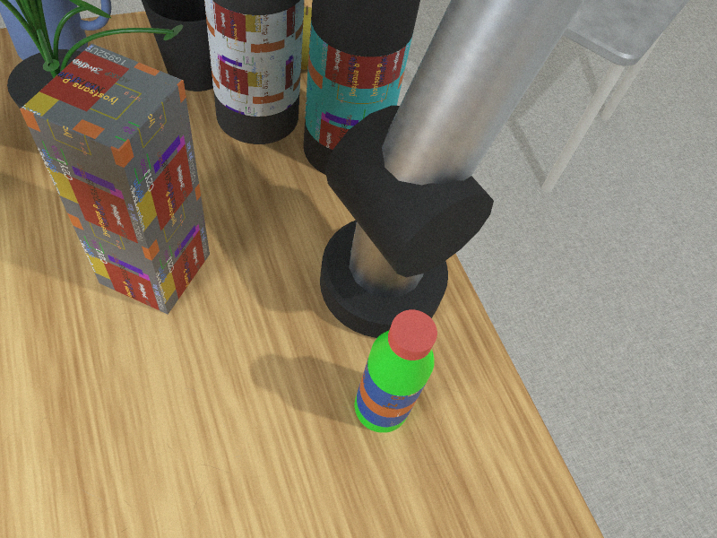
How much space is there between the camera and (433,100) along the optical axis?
0.379m

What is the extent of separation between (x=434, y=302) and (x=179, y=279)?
0.218 m

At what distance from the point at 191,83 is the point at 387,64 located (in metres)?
0.253

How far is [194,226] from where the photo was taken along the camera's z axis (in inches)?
20.26

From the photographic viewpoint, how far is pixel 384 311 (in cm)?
52.4

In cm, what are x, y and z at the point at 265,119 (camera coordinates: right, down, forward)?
(-9.3, -14.9, 62.4)

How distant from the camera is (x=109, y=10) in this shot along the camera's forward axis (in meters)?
0.662

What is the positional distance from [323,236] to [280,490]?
0.779 ft

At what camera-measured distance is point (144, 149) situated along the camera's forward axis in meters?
0.391

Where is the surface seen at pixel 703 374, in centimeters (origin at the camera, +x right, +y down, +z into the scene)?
(80.7, 24.7, 146.4)

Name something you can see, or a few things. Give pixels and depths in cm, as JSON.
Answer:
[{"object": "box", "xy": [125, 172], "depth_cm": 38.1}, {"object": "cup", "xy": [186, 45], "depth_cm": 61.9}, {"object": "bottle", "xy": [396, 371], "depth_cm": 41.4}]

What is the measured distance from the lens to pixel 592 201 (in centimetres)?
171.1

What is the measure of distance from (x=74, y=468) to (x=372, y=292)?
26.5 cm

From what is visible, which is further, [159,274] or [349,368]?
[349,368]

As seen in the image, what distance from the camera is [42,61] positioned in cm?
57.4

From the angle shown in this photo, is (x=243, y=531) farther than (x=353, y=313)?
No

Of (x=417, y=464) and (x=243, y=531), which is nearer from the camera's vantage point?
(x=243, y=531)

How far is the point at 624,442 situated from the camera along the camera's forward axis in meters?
1.351
